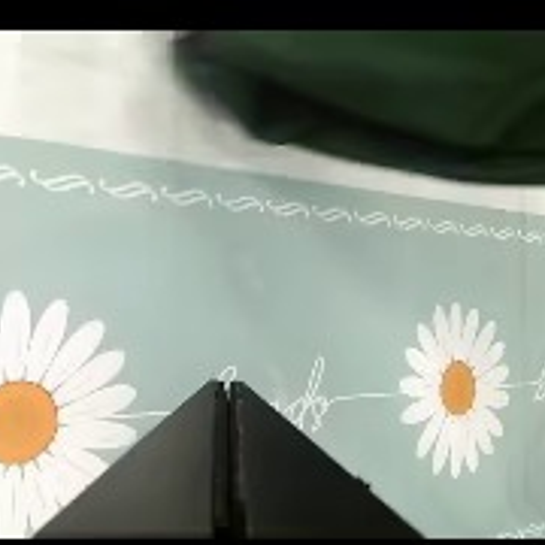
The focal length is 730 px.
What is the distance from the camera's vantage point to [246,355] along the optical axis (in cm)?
40.6

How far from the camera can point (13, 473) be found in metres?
0.32

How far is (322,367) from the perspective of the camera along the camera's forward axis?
439mm

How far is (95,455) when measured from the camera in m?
0.35

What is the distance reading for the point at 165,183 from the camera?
38.2 cm

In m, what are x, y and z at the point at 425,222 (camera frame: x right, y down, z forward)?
(0.104, -0.034, 0.503)

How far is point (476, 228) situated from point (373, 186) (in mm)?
106

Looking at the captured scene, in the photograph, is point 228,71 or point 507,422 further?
point 507,422

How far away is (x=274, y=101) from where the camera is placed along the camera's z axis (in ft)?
1.37

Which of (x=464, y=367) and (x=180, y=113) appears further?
(x=464, y=367)

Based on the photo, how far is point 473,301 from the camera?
0.53 meters

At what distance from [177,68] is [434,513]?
332mm

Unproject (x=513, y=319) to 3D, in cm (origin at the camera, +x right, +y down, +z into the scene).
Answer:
(18.1, 3.6, 55.6)

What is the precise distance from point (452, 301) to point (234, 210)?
0.19m

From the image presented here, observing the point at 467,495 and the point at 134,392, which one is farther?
the point at 467,495

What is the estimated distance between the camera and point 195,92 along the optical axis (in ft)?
1.30

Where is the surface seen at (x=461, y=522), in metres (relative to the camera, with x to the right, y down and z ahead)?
(0.132, 0.174, 0.508)

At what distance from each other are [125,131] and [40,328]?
0.11 metres

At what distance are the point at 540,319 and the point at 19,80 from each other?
0.42 m

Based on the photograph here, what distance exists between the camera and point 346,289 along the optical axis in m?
0.46

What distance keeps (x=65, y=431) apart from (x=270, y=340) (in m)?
0.13
